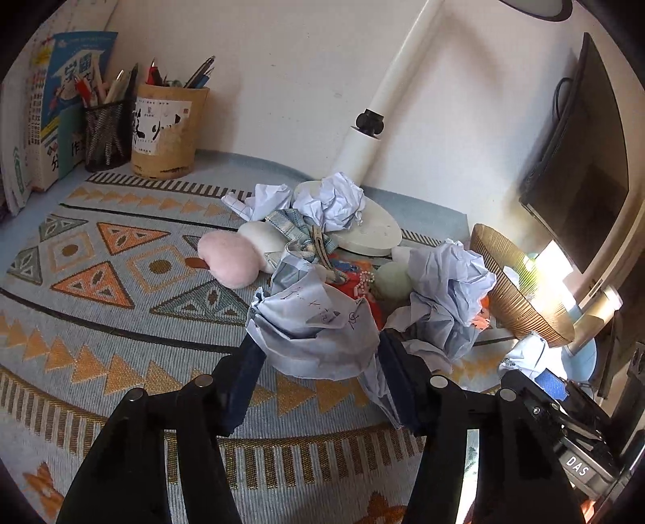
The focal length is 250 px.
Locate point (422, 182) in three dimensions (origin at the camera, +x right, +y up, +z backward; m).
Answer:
(0.195, 0.165, -0.423)

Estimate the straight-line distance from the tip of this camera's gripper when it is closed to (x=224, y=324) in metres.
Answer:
0.071

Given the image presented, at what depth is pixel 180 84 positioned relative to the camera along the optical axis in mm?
207

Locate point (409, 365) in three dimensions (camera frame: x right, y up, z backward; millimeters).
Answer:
(33, -36, -83)

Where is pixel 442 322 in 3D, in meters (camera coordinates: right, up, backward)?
(0.082, -0.035, -0.148)

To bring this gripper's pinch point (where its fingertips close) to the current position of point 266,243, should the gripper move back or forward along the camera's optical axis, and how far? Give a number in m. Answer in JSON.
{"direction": "forward", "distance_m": 0.061}

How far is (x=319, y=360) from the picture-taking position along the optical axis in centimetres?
9.3

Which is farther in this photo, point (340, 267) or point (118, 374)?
point (340, 267)

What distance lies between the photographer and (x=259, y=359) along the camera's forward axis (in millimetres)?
91

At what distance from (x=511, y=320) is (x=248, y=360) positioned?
322 mm

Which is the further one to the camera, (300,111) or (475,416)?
(300,111)

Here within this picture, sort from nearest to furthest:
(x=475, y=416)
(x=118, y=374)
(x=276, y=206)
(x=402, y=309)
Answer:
(x=475, y=416), (x=118, y=374), (x=402, y=309), (x=276, y=206)

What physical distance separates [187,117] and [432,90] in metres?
0.366

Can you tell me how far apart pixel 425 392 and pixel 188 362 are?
0.426 ft

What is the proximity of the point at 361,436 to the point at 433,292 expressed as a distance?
4.16 inches

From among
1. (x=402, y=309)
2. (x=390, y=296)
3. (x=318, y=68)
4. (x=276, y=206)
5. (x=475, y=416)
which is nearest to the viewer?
(x=475, y=416)

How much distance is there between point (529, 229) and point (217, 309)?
33.08 inches

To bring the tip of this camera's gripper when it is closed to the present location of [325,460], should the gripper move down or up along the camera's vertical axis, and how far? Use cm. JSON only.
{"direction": "down", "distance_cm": 7.6}

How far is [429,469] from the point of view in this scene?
0.040m

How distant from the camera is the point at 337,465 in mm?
112

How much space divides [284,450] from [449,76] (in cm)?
51.1

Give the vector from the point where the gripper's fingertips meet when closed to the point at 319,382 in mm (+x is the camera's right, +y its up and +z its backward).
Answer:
(0, -40, -22)

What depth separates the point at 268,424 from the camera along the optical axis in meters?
0.120

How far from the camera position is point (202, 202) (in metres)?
0.248

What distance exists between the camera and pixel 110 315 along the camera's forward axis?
0.122m

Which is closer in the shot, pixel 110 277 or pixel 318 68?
pixel 110 277

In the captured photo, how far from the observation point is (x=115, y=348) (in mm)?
110
